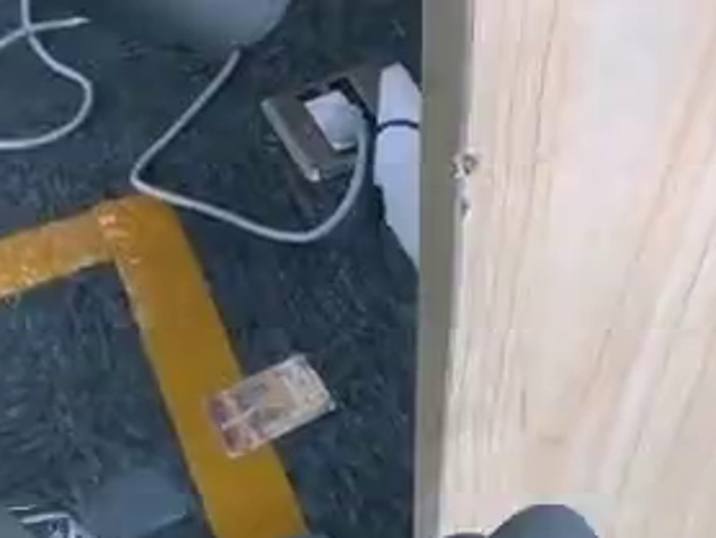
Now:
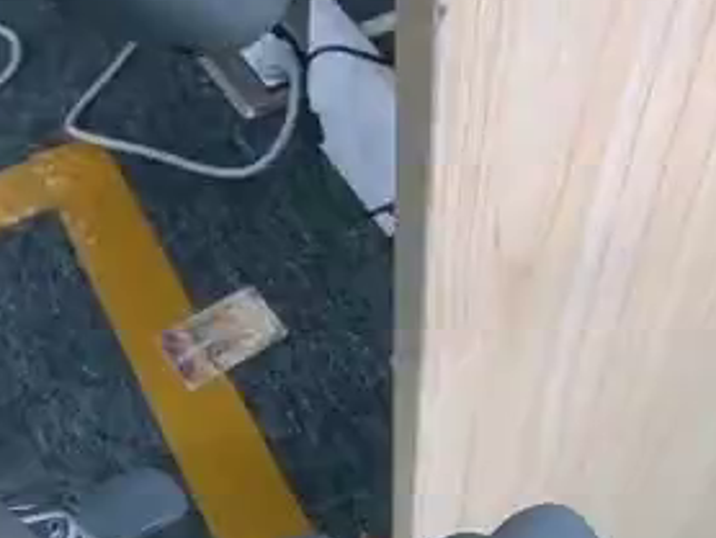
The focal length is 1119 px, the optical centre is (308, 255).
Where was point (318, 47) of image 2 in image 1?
[387, 119]
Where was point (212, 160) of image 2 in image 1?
[273, 223]
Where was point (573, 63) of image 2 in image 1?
[612, 247]
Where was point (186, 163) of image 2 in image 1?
[246, 223]
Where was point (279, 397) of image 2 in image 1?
[322, 473]
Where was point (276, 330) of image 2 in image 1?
[324, 402]
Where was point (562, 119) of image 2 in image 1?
[599, 300]
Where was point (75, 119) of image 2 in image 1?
[141, 171]
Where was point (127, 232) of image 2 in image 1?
[182, 291]
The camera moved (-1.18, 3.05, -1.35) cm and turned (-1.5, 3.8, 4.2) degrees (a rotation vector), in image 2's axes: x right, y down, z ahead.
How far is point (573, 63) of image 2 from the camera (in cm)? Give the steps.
Same point in image 1: (612, 247)
Lens distortion: small
With the camera's turn undone = (612, 247) rotated by (1.5, -3.8, -4.2) degrees = (531, 199)
Shift in y = 199 - 63 = 136 px
Pixels from centre = 199 - 255 = -56 px
Depth = (focal length * move down - pixels from centre * move ahead) / shift = (1119 * 3.05 - (-56) * (-1.35)) / 136 = (3412.95 - 75.6) / 136 = 3337.35 / 136 = 24.5 cm
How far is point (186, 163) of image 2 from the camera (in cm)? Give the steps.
Same point in image 1: (246, 223)
Lens distortion: small
With the camera's turn undone = (246, 223) rotated by (1.5, -3.8, -4.2) degrees = (168, 201)
Shift in y = 201 - 163 = 38 px
Pixels from centre = 201 - 255 = -54 px
Depth = (focal length * move down - pixels from centre * move ahead) / shift = (1119 * 3.05 - (-54) * (-1.35)) / 38 = (3412.95 - 72.9) / 38 = 3340.05 / 38 = 87.9 cm
